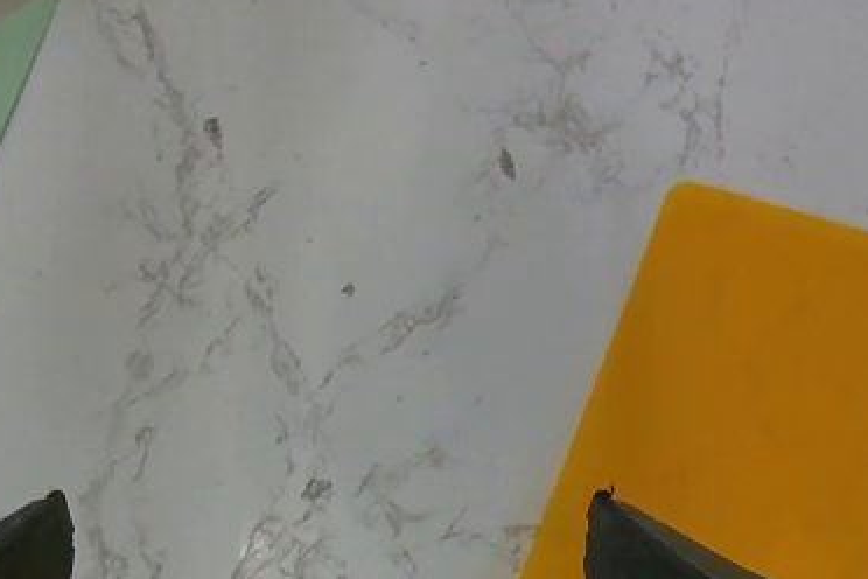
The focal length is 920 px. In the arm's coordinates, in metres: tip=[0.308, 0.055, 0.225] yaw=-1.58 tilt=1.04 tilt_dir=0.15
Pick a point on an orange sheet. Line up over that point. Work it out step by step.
Orange sheet: pixel (845, 405)
Going straight down, the gripper lands at: (471, 529)
Gap right in the image ≈ 0.135 m
Gap up in the image ≈ 0.043 m
Image right, in the arm's axes = (cos(yaw), sin(yaw)) = (cos(-1.58), sin(-1.58)) = (-0.009, -1.000)
Image up, in the arm's axes = (-sin(yaw), cos(yaw)) = (1.000, -0.009)
Move = gap right · image right + gap up · image up = 0.135 · (-0.009, -1.000) + 0.043 · (1.000, -0.009) = (0.042, -0.135) m
Target = tip + move = (0.308, 0.055) + (0.042, -0.135) = (0.350, -0.080) m
Distance to move = √(0.042² + (-0.135)²) = 0.141 m
Lined up already (within 0.02 m)? 0.141 ≥ 0.02, so no
